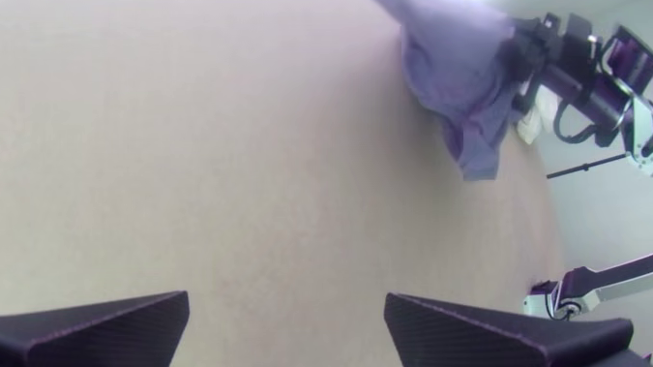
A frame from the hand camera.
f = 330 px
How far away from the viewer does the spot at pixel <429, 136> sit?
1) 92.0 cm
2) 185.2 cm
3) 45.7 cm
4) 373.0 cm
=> 3
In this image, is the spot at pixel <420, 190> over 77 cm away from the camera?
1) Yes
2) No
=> 2
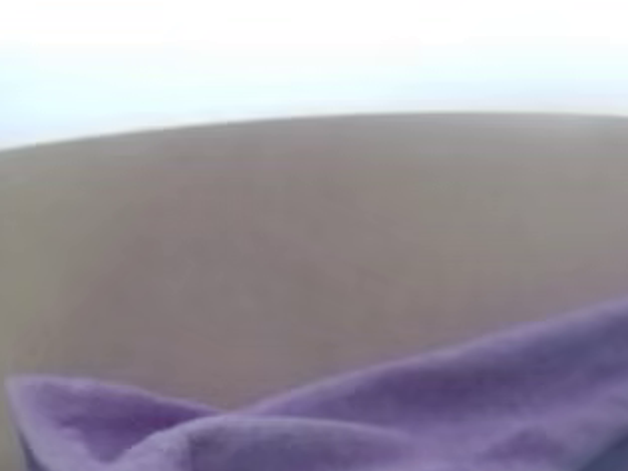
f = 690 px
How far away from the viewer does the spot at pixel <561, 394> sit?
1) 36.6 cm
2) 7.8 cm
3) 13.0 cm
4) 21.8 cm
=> 4
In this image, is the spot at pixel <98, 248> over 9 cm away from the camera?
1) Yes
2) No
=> 1
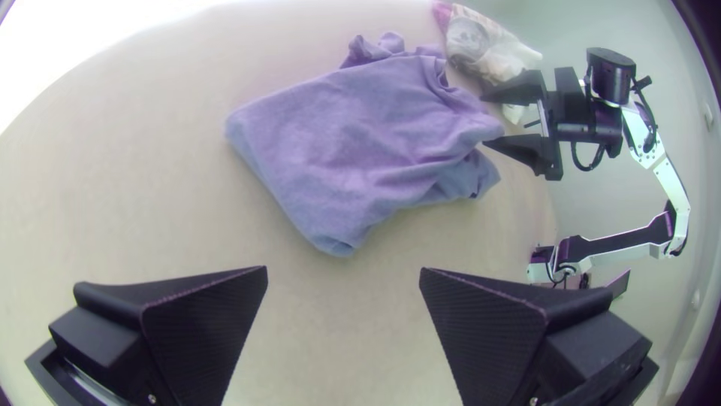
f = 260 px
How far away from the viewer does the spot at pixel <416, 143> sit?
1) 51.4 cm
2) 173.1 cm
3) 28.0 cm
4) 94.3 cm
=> 3
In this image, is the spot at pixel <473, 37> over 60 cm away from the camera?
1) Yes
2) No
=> 2
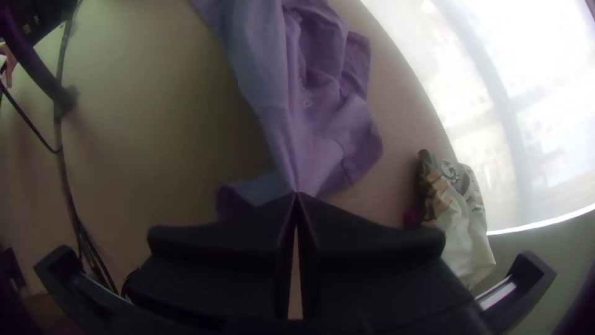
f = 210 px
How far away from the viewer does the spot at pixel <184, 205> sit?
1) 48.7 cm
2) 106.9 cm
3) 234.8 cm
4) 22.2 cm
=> 4
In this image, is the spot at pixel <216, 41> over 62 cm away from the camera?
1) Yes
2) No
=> 2
